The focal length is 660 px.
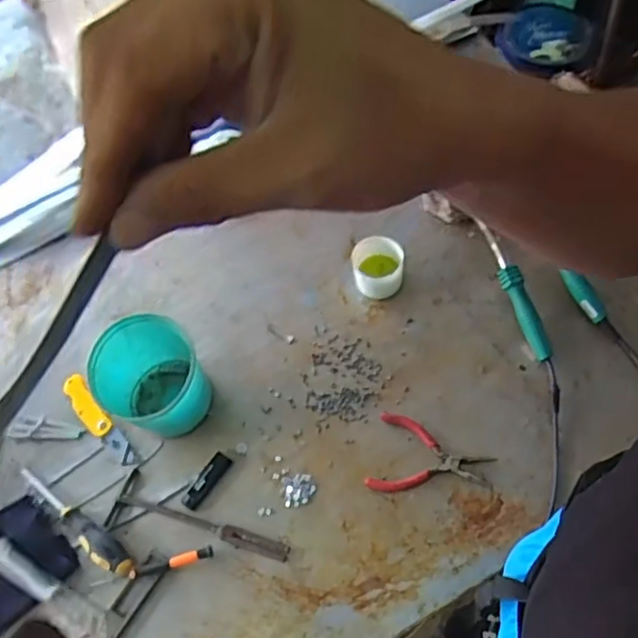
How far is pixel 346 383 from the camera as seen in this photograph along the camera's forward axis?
85.3cm

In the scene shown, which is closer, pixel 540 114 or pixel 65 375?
pixel 540 114

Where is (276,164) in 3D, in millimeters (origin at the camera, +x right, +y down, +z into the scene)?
(-12, -45, 214)

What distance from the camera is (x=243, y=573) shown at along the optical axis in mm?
746

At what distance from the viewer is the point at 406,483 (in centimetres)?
77.1

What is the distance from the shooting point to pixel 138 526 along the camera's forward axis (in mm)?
787

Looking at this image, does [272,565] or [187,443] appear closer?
[272,565]

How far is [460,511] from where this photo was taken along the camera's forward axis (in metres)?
0.747

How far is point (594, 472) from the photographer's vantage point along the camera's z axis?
24.74 inches

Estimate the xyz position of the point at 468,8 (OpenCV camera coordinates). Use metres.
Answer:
(0.244, -0.481, 1.124)

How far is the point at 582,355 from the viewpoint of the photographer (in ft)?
2.705

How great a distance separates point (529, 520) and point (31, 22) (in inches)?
42.78

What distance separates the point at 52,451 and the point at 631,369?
749mm

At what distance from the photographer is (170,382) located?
2.914ft

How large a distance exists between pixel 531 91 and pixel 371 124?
85 millimetres

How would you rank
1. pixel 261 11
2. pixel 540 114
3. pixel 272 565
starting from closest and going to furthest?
pixel 261 11 < pixel 540 114 < pixel 272 565

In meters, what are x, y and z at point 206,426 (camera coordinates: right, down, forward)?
(-0.144, 0.143, 0.851)

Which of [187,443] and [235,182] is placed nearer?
[235,182]

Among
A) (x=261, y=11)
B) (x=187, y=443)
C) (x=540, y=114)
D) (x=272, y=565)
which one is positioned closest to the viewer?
(x=261, y=11)

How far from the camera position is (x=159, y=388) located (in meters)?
0.882

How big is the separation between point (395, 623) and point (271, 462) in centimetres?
24.7

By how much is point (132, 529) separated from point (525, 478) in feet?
1.578

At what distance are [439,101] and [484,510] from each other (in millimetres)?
620
